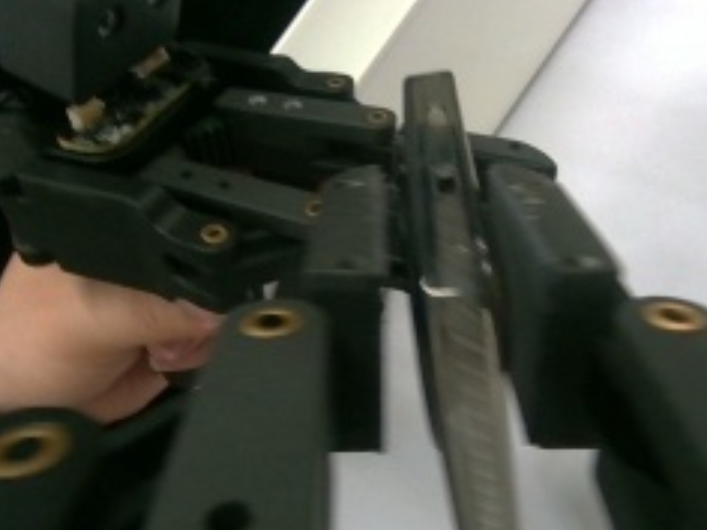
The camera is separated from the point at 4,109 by 16.9 centimeters.
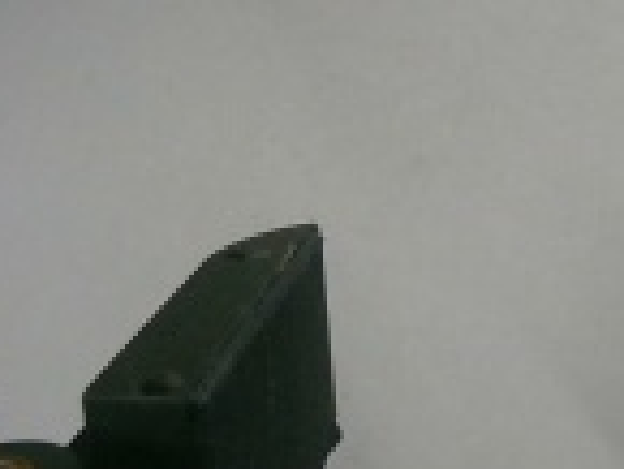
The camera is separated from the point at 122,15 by 27.2 centimeters.
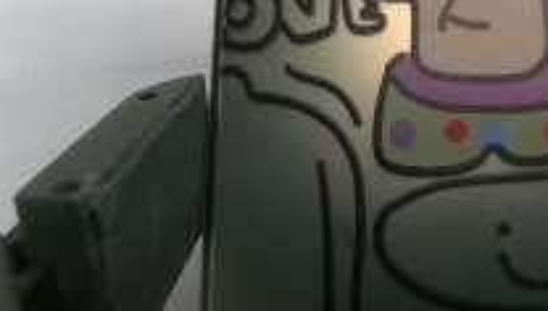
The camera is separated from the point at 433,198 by 8.4 centimeters.
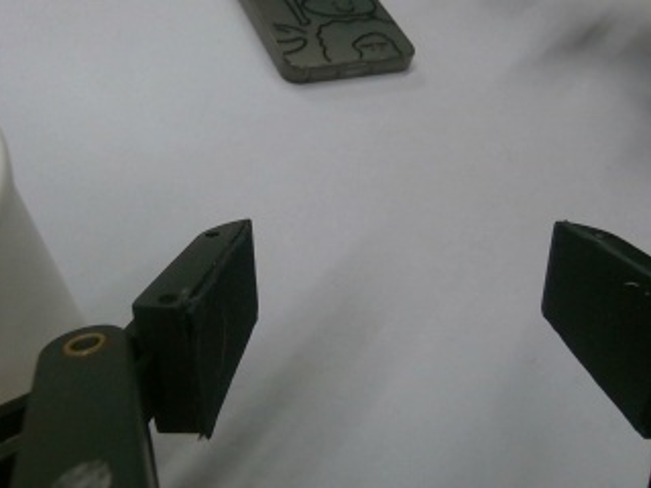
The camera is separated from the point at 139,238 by 16.7 centimeters.
